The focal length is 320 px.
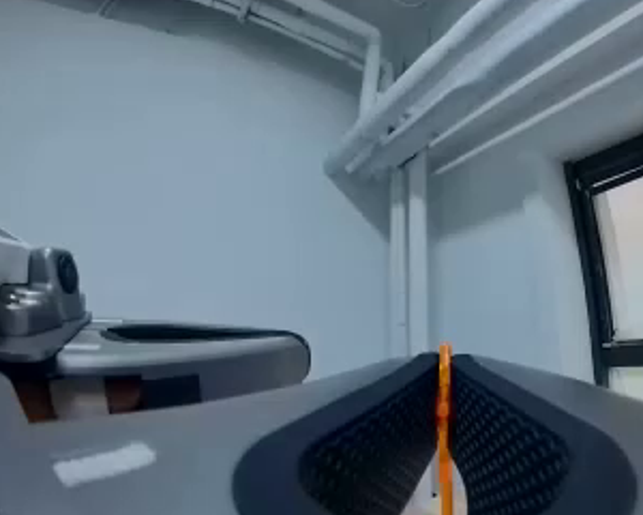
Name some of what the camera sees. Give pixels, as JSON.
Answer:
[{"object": "stick", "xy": [446, 498]}]

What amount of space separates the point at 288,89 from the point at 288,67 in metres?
0.17

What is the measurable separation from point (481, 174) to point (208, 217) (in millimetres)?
1342

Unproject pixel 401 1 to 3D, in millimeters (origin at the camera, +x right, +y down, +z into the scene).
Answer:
(379, -1611, 1647)

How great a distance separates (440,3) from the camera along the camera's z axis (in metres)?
1.55

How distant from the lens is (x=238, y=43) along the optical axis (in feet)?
6.03

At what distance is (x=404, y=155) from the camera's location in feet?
5.09

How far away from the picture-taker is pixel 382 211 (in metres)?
2.01

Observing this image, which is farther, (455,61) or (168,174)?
(168,174)

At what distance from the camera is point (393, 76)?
183.5cm

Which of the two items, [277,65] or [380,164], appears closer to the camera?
[380,164]

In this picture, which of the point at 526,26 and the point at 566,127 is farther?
the point at 566,127

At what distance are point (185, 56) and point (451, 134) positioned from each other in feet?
5.09

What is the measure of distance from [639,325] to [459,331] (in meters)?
0.82

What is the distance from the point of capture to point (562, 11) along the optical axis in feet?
1.95

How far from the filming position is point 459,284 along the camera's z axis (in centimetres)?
148.1

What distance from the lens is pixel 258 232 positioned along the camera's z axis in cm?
174.7

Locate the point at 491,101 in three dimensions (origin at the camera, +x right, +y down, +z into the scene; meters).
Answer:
(0.678, -0.658, 1.124)
